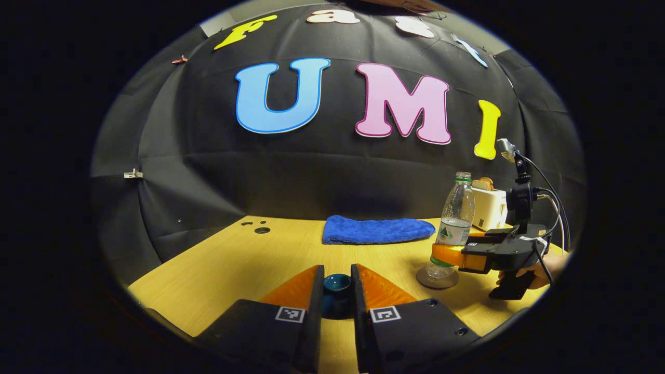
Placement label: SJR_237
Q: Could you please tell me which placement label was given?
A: SJR_237
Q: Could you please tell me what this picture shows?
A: It shows a wide-angle view of a wooden table where a two-fingered gripper is at a small dark teal cup while another gripper is at a clear bottle, with a black backdrop behind.
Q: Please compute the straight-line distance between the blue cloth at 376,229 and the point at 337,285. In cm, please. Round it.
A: 40
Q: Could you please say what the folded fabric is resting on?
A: The folded fabric is on the wooden table.
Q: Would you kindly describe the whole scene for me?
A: A light wooden table stands in front of a black cloth backdrop decorated with large colourful letters. On the table are a folded blue cloth, a clear plastic bottle and a small dark teal cup. A gripper with orange fingers reaches in from the bottom, and another gripper is beside the bottle on the right.
